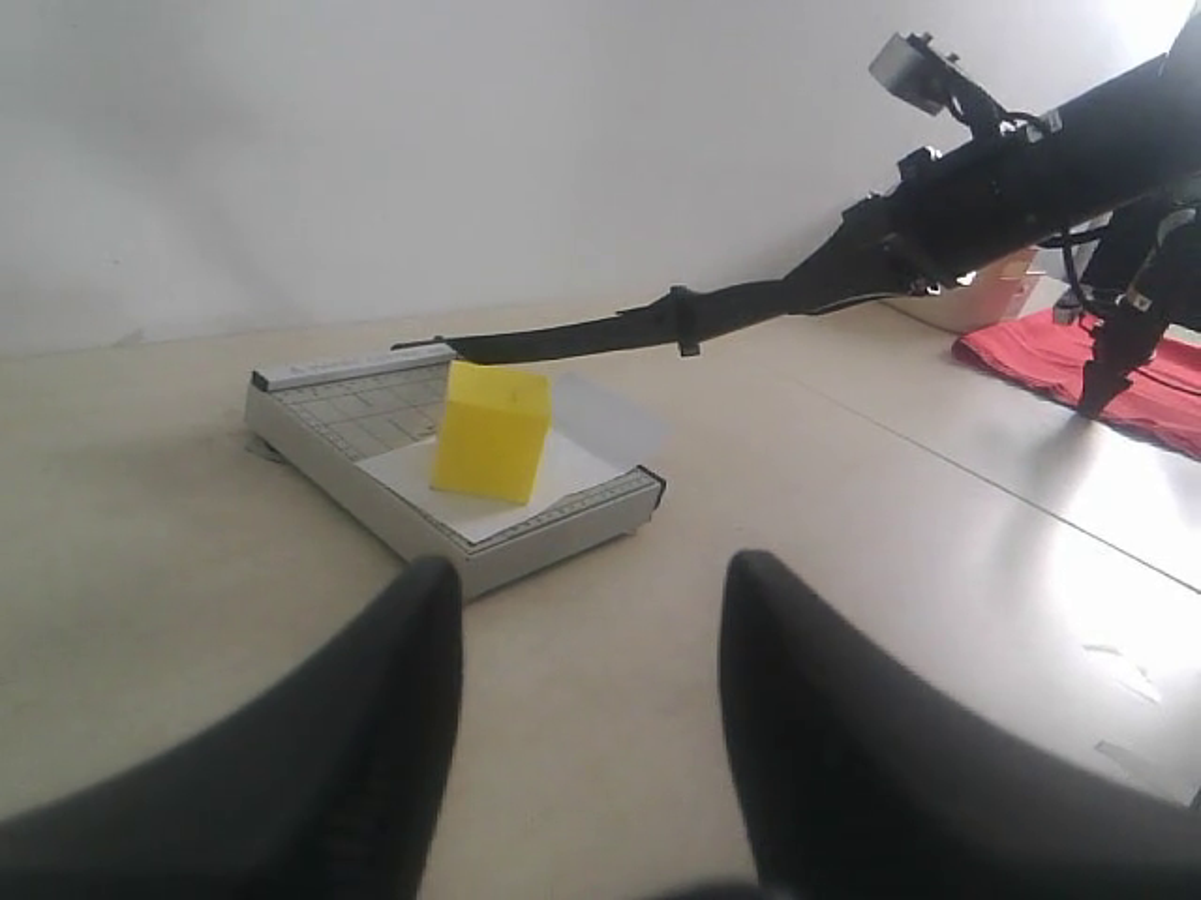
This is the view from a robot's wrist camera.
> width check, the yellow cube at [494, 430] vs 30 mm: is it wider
Yes.
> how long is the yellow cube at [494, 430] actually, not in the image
About 81 mm.
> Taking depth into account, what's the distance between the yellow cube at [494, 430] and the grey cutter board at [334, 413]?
About 130 mm.
